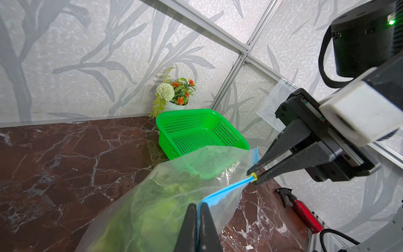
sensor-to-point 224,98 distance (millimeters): 943
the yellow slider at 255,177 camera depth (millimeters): 171
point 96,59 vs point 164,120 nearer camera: point 96,59
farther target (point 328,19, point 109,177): point 328,19
